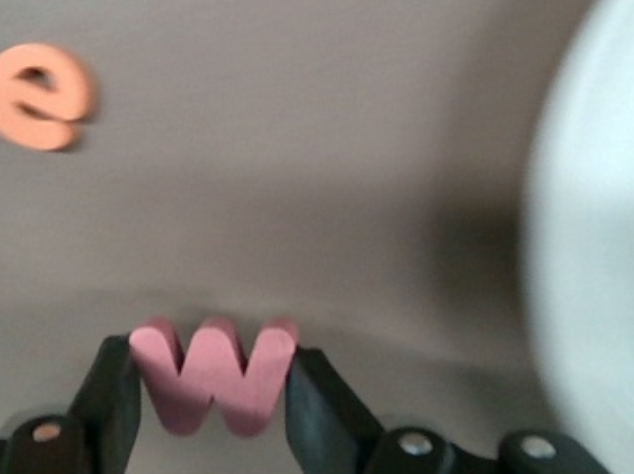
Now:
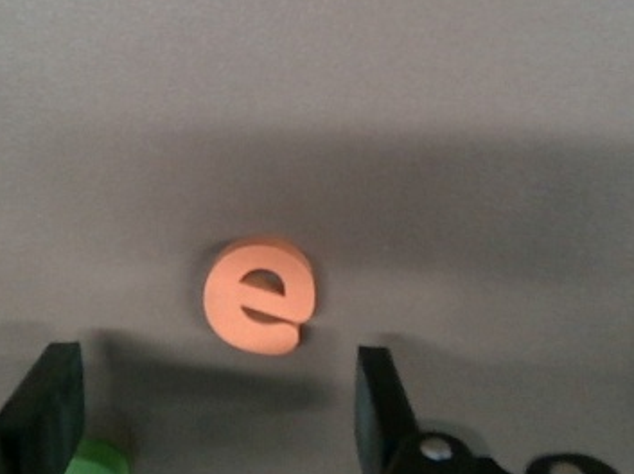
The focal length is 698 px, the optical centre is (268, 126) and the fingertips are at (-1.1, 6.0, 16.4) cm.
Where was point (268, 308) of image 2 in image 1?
[39, 105]
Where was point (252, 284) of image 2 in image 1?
[26, 81]
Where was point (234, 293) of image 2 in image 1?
[6, 86]
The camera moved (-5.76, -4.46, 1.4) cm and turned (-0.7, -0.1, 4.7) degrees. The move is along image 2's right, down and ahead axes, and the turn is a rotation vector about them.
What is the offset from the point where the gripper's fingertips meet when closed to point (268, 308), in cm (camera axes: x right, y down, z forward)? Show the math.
Match in image 1: (39, 105)
Lens distortion: small
Without the rotation = (39, 105) rotated by (0.7, 0.1, -4.7) degrees = (39, 115)
Parallax in x = 39 - 268 = -229 px
Pixels from centre = 39 - 268 = -229 px
Depth = (focal length * move right - pixels from centre * move ahead) / parallax = (698 * (-5.76) - (-229) * 1.4) / (-229) = (-4020.48 - (-320.6)) / (-229) = -3699.88 / (-229) = 16.2 cm
Right of the camera = (x - centre x) * depth / focal length = (268 - 268) * 16.2 / 698 = 0.0 cm
Down from the camera = (y - centre y) * depth / focal length = (308 - 126) * 16.2 / 698 = 4.2 cm
From the fingertips = (right, down, depth) - fingertips = (0.0, 4.2, 16.2) - (-1.1, 6.0, 16.4) = (1.1, -1.8, -0.2) cm
Would closing now pinch that exact spot? maybe
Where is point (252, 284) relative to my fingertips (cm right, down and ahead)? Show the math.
Match in image 1: (26, 81)
Lens distortion: small
Without the rotation = (26, 81) rotated by (0.7, 0.1, -4.7) degrees = (24, 92)
Parallax in x = 24 - 252 = -228 px
Pixels from centre = 24 - 268 = -244 px
Depth = (focal length * move right - pixels from centre * move ahead) / parallax = (698 * (-5.76) - (-244) * 1.4) / (-228) = (-4020.48 - (-341.6)) / (-228) = -3678.88 / (-228) = 16.1 cm
Right of the camera = (x - centre x) * depth / focal length = (252 - 268) * 16.1 / 698 = -0.4 cm
Down from the camera = (y - centre y) * depth / focal length = (284 - 126) * 16.1 / 698 = 3.6 cm
From the fingertips = (right, down, depth) - fingertips = (-0.4, 3.6, 16.1) - (-1.1, 6.0, 16.4) = (0.7, -2.4, -0.3) cm
Would closing now pinch that exact spot? no
